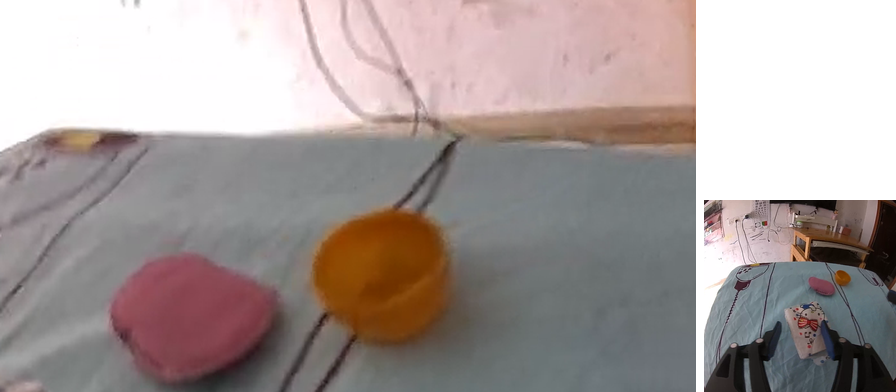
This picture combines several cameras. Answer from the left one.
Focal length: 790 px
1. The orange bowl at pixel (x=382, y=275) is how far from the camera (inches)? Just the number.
9.6
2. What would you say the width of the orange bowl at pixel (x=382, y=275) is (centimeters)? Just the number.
4.2
